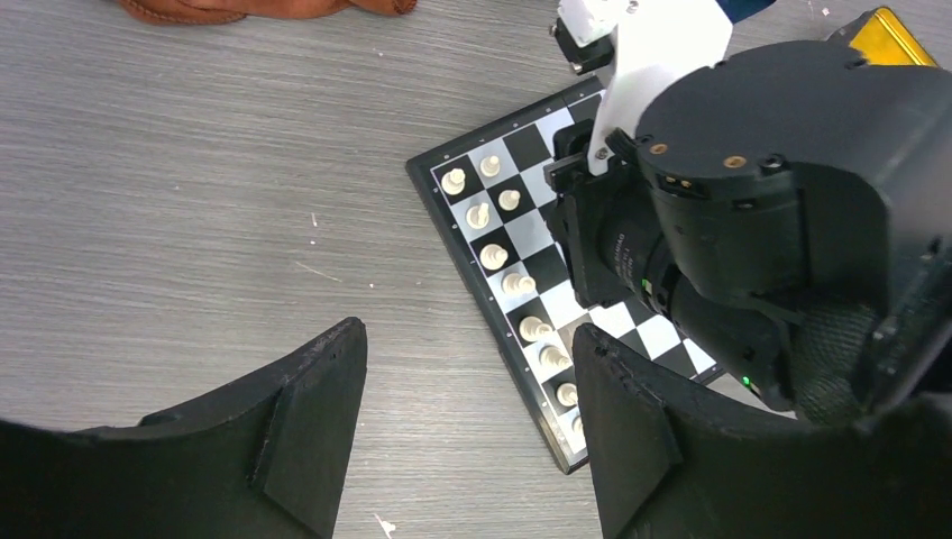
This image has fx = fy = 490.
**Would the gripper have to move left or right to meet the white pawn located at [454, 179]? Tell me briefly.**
Left, judging by the image.

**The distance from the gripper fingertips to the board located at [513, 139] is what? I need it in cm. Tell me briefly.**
roughly 27.6 cm

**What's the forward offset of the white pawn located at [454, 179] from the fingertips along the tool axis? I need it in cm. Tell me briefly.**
Still 20.3 cm.

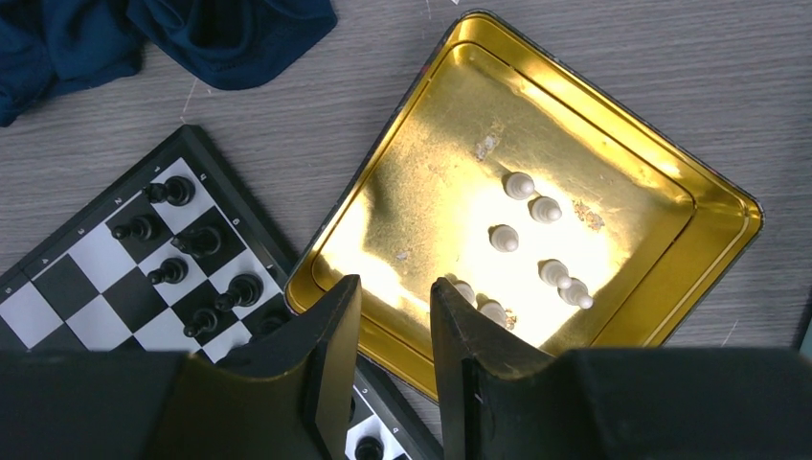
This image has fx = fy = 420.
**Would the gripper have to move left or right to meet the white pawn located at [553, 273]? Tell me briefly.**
Right, judging by the image.

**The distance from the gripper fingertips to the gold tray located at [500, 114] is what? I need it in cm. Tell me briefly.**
roughly 13.5 cm

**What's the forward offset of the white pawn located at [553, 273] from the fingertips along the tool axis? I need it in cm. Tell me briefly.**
Still 5.5 cm.

